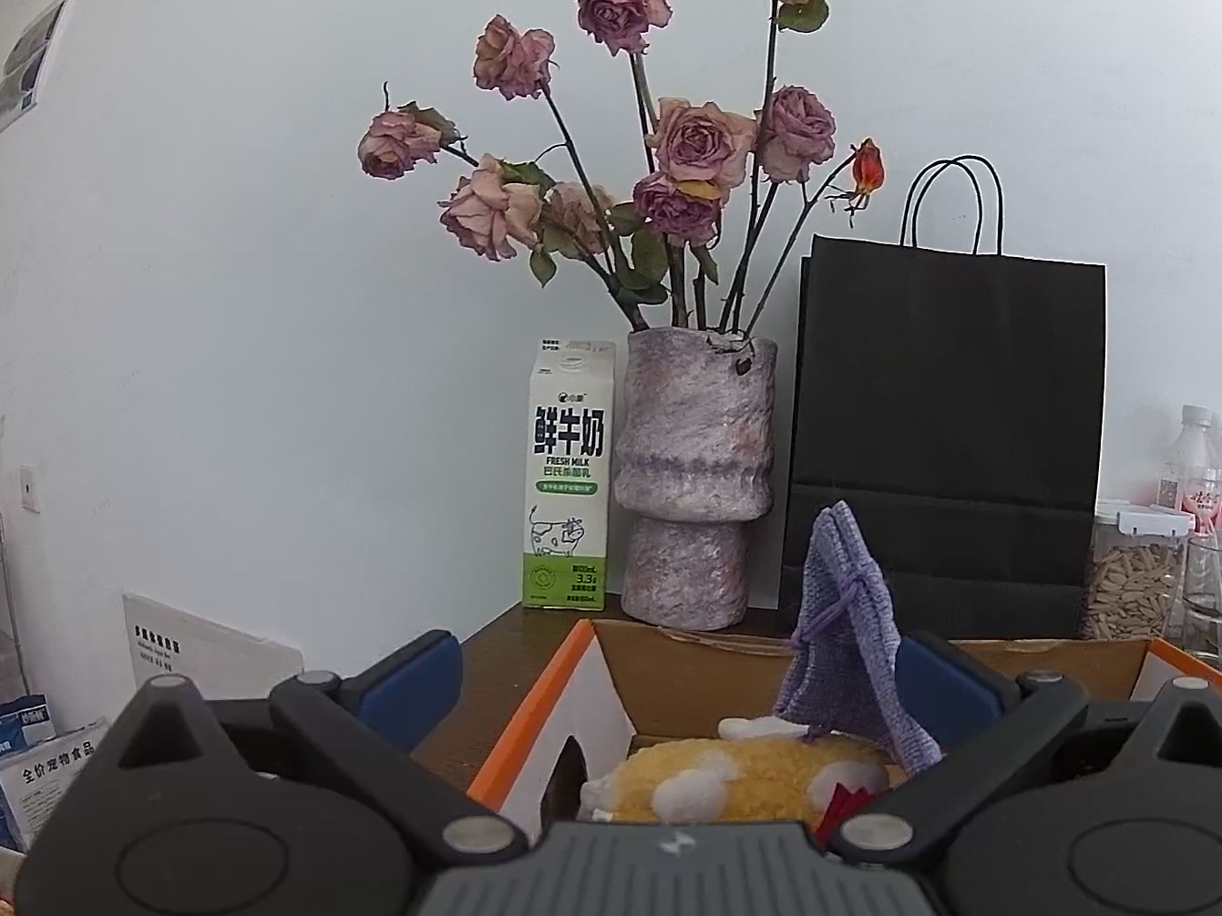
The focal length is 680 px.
### Which direction, left or right, would you tug the purple woven cloth at (839,678) to get it farther from the middle of the image?
right

### To centre the black paper bag at (950,378) in the photo, should the camera be panned left or right?
right

### Splitting the image down the middle, would the right piece hold less or more of the black paper bag at (950,378) than the left piece?
more

